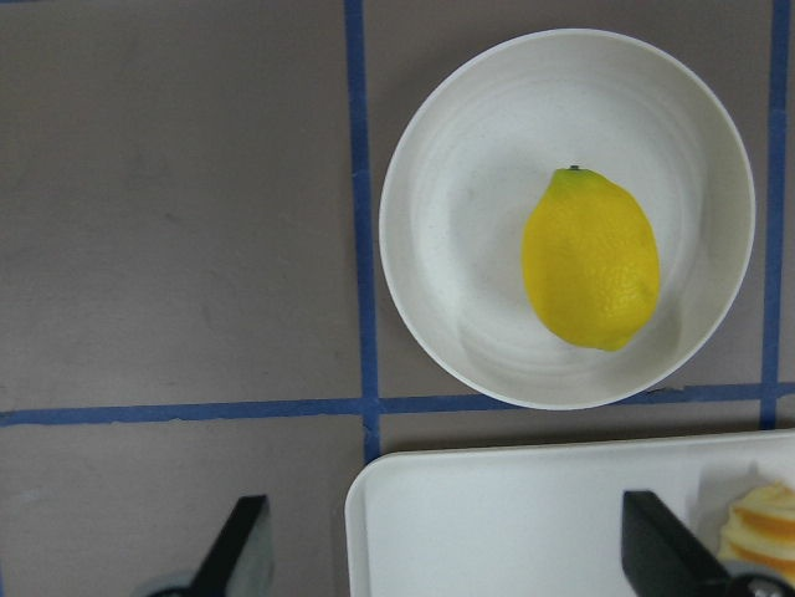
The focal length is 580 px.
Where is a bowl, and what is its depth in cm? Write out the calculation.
Location: (594, 100)
Opposite edges: (567, 29), (567, 408)
Apparent span = 408 - 29 = 379 px
True span ≈ 20.0 cm
Distance = focal length × true span / apparent span = 580 × 20.0 / 379 = 30.6 cm
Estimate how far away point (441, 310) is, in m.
0.327
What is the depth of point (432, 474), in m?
0.348
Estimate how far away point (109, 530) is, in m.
0.354
